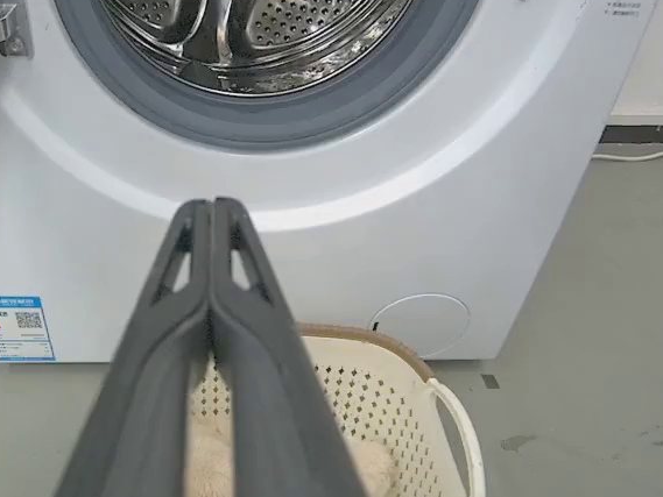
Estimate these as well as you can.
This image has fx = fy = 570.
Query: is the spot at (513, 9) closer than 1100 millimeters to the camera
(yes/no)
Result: Yes.
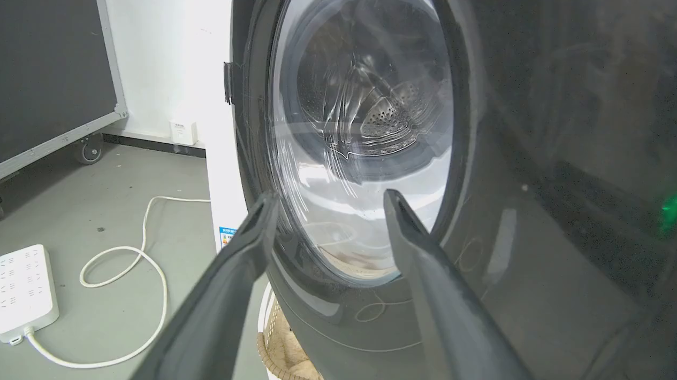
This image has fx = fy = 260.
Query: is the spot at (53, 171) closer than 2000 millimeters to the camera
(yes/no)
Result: Yes.
